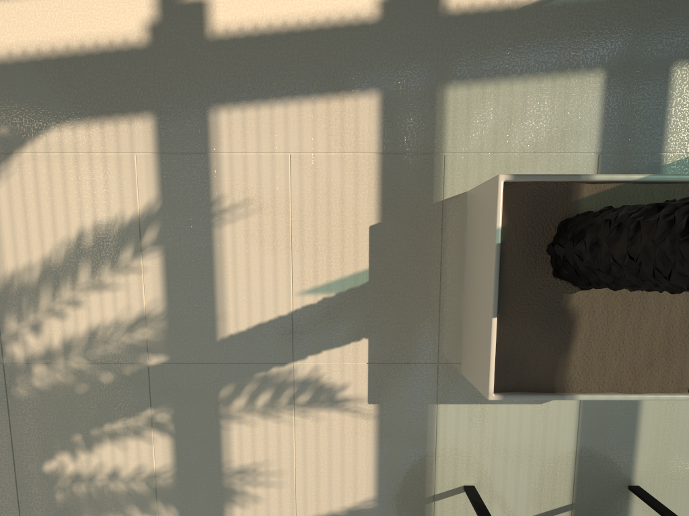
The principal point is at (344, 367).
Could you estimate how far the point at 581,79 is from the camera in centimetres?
305

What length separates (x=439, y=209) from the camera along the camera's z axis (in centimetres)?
317

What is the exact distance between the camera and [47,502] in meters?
3.48

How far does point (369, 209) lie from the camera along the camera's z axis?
3166 millimetres

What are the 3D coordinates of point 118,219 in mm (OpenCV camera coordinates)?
(-1226, -801, 3177)

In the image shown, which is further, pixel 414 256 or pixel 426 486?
pixel 426 486

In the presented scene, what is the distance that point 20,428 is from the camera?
3393mm

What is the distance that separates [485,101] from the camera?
307cm

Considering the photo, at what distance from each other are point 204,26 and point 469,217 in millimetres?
1675

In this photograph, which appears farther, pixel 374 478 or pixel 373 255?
pixel 374 478

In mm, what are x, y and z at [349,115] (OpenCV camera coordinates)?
(27, -1321, 3081)

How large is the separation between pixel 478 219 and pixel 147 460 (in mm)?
2282

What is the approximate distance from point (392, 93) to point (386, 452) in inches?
77.1

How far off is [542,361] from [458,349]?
67 centimetres

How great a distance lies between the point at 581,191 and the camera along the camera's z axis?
2.56 metres

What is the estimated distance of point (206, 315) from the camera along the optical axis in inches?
129

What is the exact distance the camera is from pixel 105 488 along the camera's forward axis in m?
3.46

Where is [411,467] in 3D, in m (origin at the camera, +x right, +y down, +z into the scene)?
(0.39, 0.59, 3.43)

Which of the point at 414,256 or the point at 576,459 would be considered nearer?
the point at 414,256

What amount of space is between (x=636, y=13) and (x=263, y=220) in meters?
2.18

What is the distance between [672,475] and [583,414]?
26.1 inches
